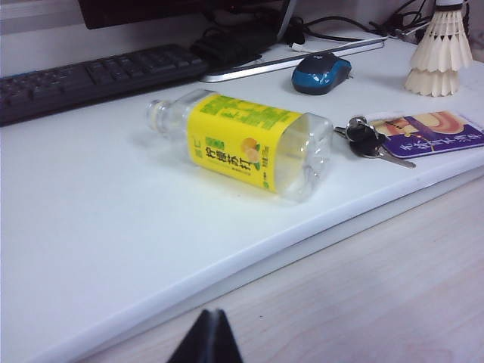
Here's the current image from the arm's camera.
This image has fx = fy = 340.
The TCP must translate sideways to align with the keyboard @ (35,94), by 242 mm to the left.
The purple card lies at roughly 329 mm from the camera.
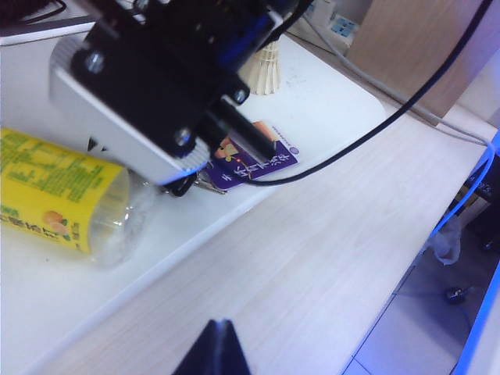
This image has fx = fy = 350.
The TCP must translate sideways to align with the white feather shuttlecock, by 9 mm to the right.
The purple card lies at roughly 344 mm from the camera.
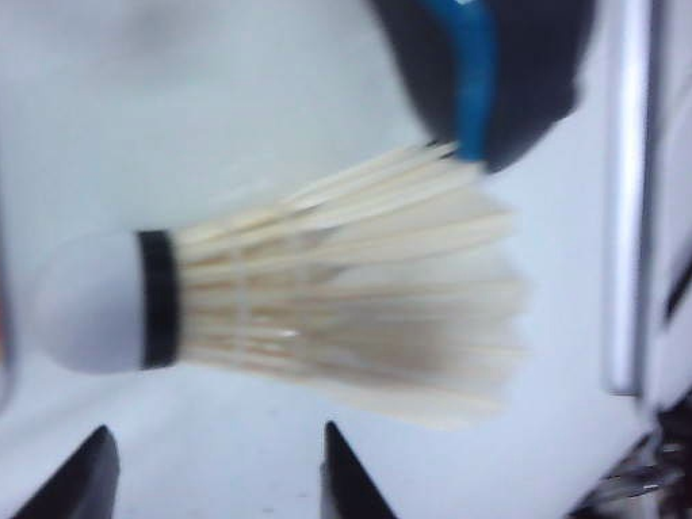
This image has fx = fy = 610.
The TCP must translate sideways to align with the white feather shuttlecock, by 5 mm to the right.
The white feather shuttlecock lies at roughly 143 mm from the camera.
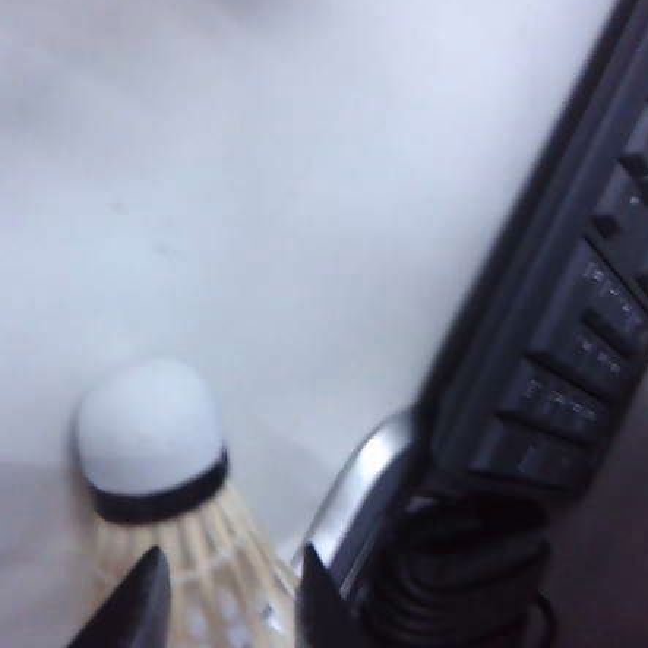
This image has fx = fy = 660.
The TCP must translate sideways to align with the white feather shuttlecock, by 18 mm to the left.
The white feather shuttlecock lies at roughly 115 mm from the camera.
